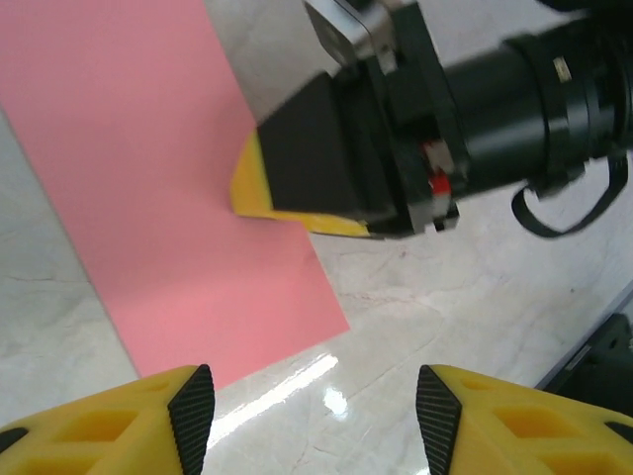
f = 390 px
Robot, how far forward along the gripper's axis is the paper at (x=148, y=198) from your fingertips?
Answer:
Roughly 0.115 m
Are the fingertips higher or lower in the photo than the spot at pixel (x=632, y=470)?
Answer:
Higher
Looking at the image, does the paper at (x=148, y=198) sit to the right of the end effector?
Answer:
No
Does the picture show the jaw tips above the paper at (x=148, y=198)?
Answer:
No
